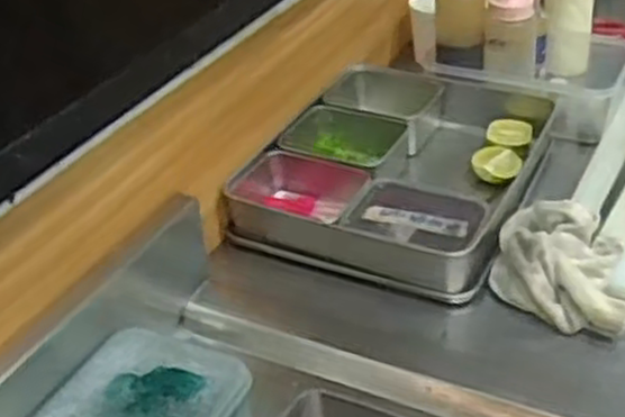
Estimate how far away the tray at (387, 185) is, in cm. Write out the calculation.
Opposite edges: (230, 179), (495, 252)
Actual size ≈ 32.5 cm
Apparent size = sqrt((495 - 230)^2 + (252 - 179)^2) = 275 px
Focal length ≈ 860 px
Distance from the camera = focal length * actual size / apparent size = 860 * 32.5 / 275 = 101.6 cm
